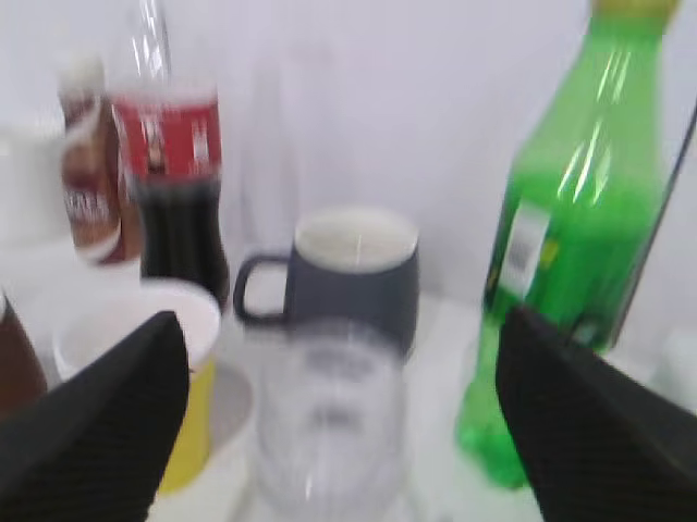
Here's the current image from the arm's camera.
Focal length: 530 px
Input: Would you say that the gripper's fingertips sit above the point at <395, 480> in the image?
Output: yes
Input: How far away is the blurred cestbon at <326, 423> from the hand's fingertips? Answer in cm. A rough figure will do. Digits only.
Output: 21
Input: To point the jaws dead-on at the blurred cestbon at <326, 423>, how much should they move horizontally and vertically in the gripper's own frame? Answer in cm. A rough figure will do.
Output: 1 to the left; 15 down
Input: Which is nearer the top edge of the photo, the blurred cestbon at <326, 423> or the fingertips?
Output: the fingertips
